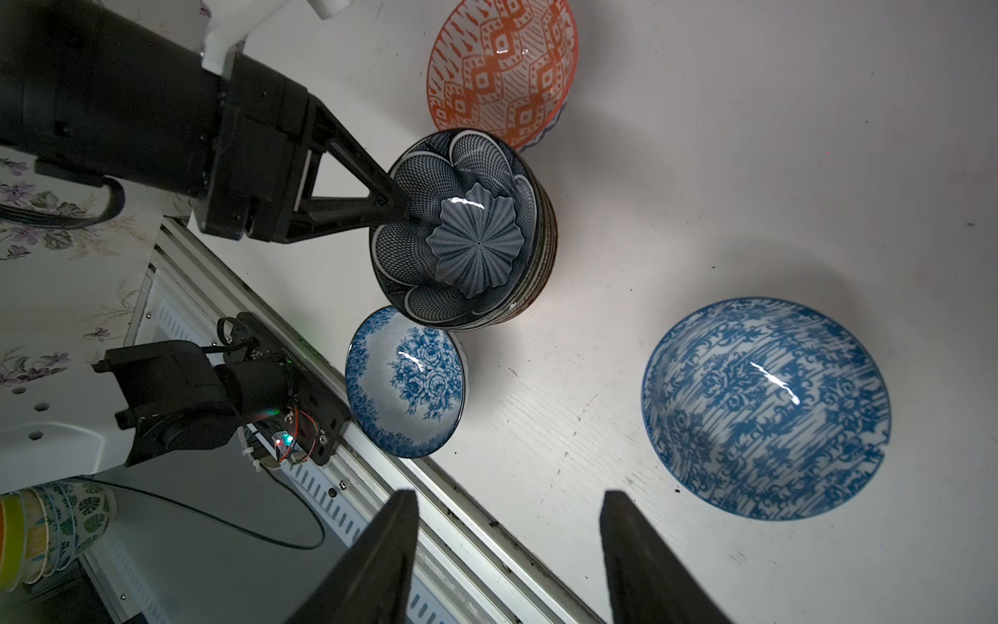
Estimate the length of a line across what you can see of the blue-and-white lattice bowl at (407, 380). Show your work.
Real size ≈ 11.0 cm
Edge pixels: (347, 359), (461, 413)
Apparent size = √((461 - 347)² + (413 - 359)²) = 126 px
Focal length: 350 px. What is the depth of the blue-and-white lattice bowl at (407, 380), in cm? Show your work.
Distance = focal length × real size / apparent size = 350 × 11.0 / 126 = 30.6 cm
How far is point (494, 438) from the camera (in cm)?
31.6
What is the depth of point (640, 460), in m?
0.271
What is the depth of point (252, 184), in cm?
14.0
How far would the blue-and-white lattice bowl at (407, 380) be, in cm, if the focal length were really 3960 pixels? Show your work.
Distance = focal length × real size / apparent size = 3960 × 11.0 / 126 = 345.7 cm
